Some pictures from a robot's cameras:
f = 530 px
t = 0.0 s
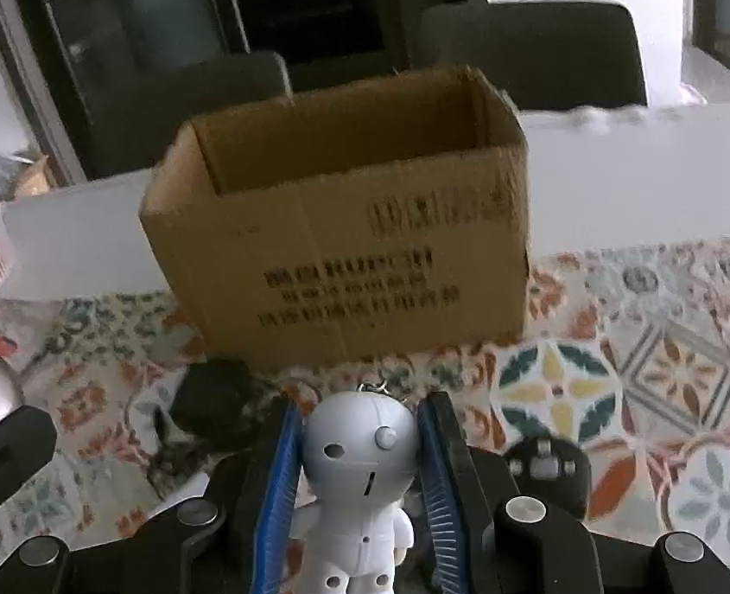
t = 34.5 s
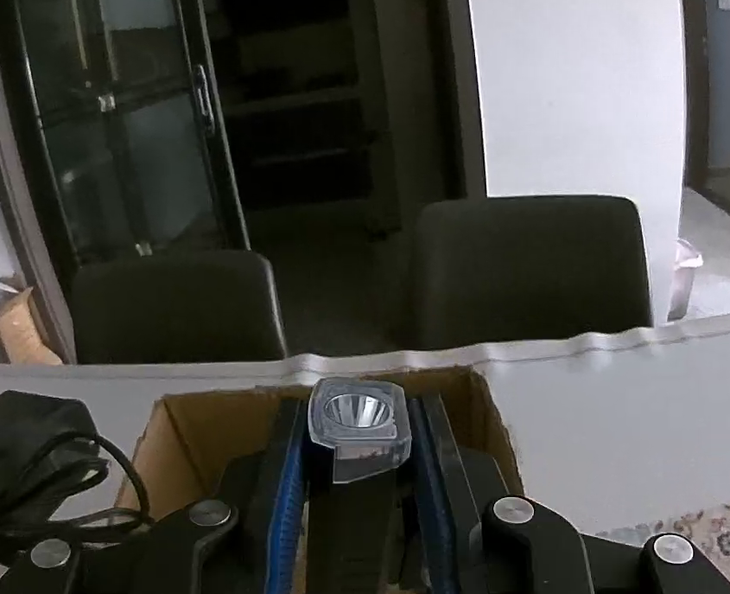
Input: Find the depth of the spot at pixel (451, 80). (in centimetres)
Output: About 132.1cm.
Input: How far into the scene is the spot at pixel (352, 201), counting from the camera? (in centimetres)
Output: Estimated at 317.3cm.
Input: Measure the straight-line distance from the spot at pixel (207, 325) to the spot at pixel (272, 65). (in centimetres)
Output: Around 251.0cm.
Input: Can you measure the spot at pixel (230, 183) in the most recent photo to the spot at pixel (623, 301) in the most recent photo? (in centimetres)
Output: About 117.9cm, straight-line.
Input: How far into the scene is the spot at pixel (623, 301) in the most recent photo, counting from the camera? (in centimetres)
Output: Looks like 74.9cm.
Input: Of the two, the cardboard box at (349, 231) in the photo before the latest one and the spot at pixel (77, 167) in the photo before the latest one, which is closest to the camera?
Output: Pretty sure it's the cardboard box at (349, 231) in the photo before the latest one.
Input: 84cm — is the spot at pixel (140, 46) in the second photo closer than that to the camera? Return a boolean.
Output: False
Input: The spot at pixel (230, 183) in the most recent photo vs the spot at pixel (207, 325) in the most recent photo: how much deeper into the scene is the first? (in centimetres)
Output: Roughly 81.4cm.
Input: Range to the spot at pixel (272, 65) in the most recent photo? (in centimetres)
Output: It's roughly 281.4cm from the lens.
